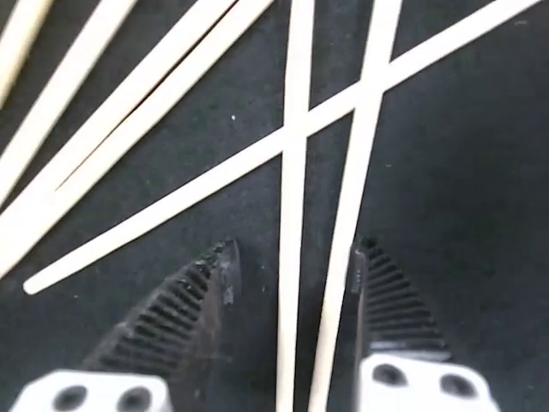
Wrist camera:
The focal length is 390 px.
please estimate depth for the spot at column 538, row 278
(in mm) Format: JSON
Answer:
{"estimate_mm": 134}
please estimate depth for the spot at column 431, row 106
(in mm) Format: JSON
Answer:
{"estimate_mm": 113}
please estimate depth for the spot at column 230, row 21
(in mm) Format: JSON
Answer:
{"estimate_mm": 98}
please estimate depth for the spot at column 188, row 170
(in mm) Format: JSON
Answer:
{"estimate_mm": 112}
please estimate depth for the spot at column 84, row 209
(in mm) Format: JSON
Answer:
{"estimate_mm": 113}
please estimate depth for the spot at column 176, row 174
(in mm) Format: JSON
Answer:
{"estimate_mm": 112}
